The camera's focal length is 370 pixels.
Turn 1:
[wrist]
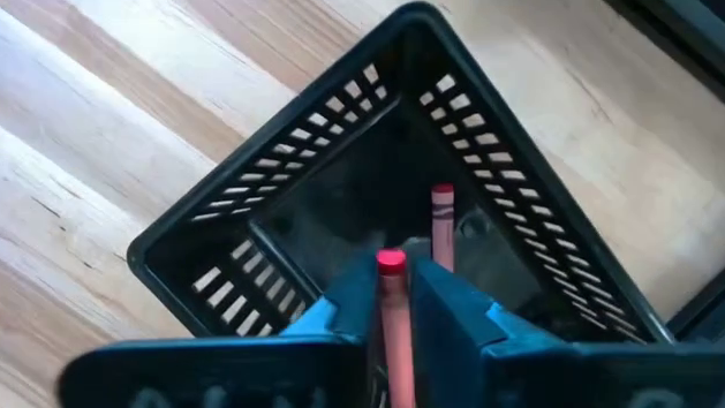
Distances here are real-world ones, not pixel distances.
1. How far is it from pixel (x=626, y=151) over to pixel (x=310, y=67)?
136 millimetres or so.
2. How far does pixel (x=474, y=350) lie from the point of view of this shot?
About 62 millimetres.
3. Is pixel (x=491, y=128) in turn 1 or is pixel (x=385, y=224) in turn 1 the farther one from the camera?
Pixel (x=385, y=224) in turn 1 is more distant.
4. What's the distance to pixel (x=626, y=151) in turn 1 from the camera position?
It's 154 millimetres away.
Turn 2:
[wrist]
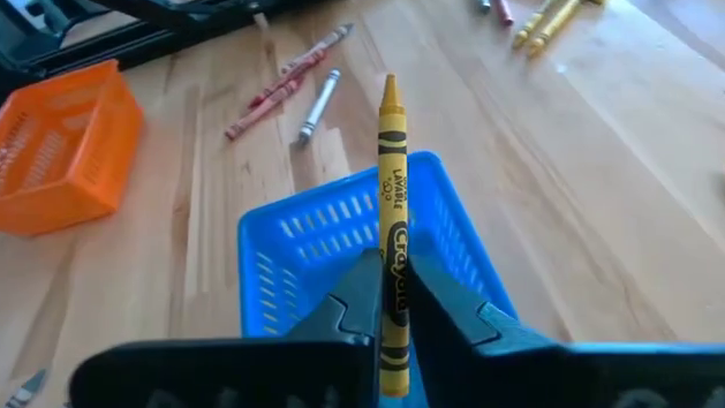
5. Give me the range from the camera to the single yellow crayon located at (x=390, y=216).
Depth: 101 millimetres.
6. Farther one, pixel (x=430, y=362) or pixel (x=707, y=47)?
Pixel (x=707, y=47) is the more distant one.
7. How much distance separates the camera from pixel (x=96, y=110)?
That's 310 millimetres.
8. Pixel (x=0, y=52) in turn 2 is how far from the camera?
Approximately 430 millimetres.
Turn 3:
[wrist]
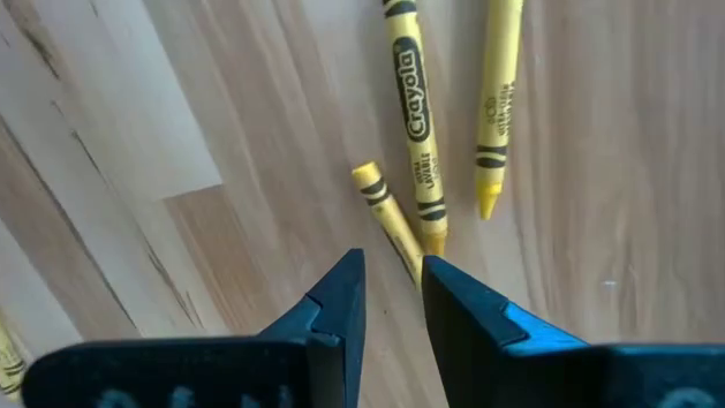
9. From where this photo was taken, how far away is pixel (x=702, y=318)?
121 millimetres or so.
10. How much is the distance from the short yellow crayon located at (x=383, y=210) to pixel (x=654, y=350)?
About 97 millimetres.
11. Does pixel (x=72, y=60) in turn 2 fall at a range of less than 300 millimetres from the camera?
No
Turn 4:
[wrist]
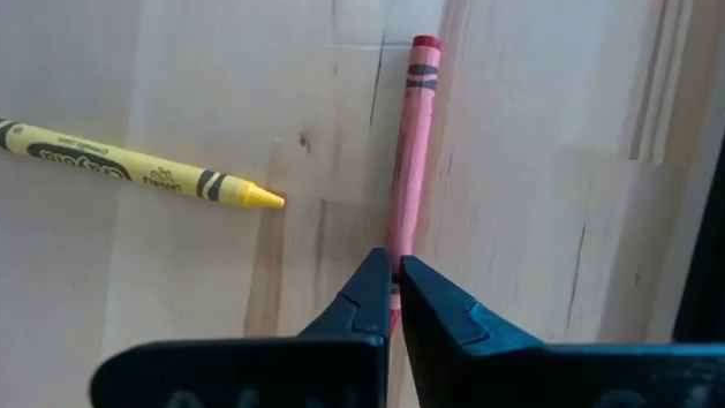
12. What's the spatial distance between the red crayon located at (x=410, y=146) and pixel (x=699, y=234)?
About 102 millimetres, straight-line.
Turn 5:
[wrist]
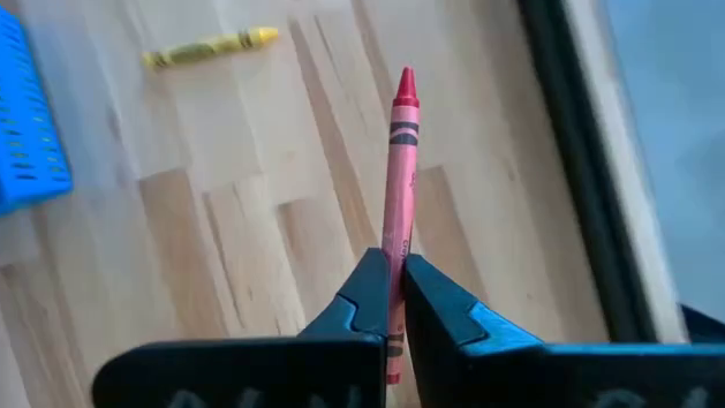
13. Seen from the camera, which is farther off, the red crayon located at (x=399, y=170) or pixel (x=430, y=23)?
It would be pixel (x=430, y=23).
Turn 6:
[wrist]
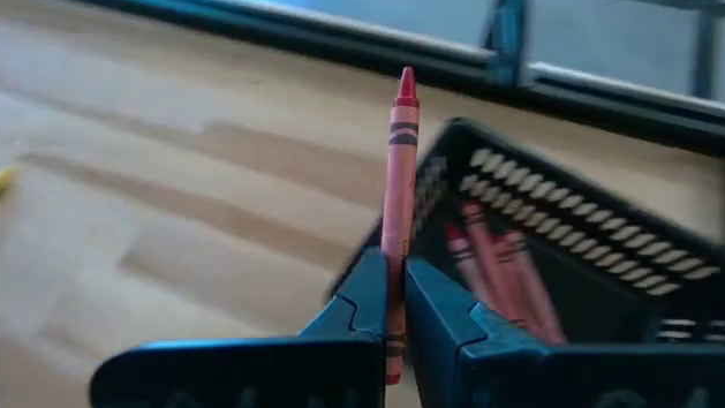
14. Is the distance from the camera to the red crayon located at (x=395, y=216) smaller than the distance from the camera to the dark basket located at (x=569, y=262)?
Yes
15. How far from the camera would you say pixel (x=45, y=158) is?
262 millimetres or so.
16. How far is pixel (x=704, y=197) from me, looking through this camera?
The camera is 221 millimetres from pixel (x=704, y=197).
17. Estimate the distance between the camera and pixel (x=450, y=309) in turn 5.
The depth is 71 millimetres.
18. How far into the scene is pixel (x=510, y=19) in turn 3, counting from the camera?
About 99 millimetres.
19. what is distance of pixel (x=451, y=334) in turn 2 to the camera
Pixel (x=451, y=334) in turn 2 sits about 69 millimetres away.
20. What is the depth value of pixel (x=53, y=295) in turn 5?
The depth is 275 millimetres.
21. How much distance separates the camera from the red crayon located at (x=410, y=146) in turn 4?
Depth: 109 millimetres.
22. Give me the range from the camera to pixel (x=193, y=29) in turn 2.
About 440 millimetres from the camera.
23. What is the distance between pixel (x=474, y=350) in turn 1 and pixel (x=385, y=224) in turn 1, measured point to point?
Just about 100 millimetres.
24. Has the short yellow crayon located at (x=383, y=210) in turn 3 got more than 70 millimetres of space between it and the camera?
Yes
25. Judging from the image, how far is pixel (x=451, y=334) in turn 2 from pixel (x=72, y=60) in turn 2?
596 millimetres
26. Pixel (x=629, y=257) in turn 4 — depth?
Roughly 122 millimetres from the viewpoint.
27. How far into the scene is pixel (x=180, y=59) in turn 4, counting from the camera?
The camera is 114 millimetres from pixel (x=180, y=59) in turn 4.
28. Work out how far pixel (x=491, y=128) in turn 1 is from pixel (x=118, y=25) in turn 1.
It comes to 154 millimetres.
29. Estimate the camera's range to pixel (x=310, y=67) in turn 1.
Looks like 154 millimetres.
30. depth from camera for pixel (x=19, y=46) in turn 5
About 252 millimetres from the camera.
